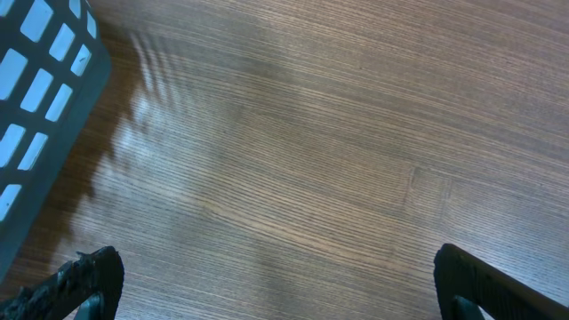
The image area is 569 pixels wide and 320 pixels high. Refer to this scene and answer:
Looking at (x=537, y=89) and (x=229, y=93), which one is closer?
(x=229, y=93)

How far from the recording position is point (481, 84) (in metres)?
0.281

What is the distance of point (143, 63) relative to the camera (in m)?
0.260

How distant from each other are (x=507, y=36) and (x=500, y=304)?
327mm

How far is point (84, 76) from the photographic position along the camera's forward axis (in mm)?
210

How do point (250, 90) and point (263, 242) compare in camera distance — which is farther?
point (250, 90)

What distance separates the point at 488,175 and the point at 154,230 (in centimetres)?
30.1

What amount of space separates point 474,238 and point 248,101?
0.236 m

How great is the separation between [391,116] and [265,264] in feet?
0.570

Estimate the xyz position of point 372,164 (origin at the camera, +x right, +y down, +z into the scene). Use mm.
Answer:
(78, 4, 259)

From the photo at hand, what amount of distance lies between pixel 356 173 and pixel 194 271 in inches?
6.27

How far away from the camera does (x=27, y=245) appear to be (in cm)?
22.8

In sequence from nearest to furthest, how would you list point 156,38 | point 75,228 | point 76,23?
point 76,23 → point 75,228 → point 156,38

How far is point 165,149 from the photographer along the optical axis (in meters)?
0.248

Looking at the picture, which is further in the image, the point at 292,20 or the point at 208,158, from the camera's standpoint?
the point at 292,20

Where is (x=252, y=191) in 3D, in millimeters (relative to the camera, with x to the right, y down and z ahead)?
(-27, 26, 248)

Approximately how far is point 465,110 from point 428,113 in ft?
0.122

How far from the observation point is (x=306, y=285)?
0.781 ft

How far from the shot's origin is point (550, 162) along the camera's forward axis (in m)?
0.272

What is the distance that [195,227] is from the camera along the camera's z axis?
0.785 ft

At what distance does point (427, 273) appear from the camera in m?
0.247

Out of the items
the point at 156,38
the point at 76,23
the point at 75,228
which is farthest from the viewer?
the point at 156,38

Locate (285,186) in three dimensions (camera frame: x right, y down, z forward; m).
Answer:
(0.001, 0.022, 0.250)
